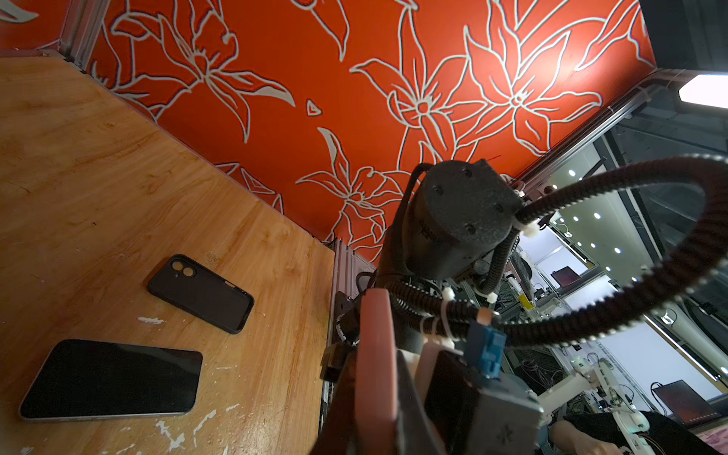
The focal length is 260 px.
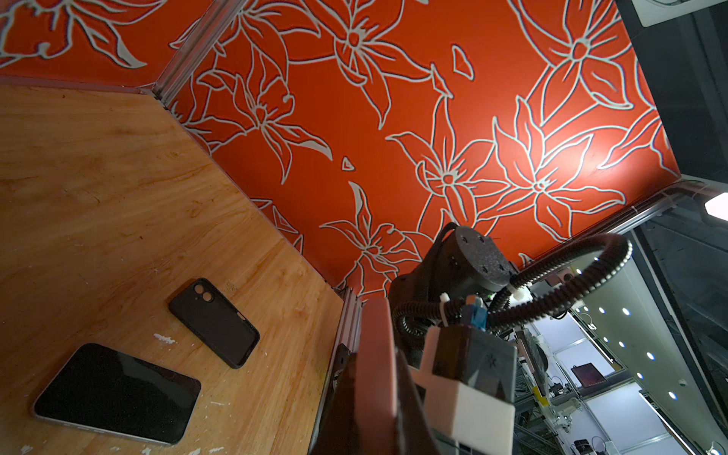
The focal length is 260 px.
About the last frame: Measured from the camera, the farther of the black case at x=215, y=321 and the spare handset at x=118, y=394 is the black case.
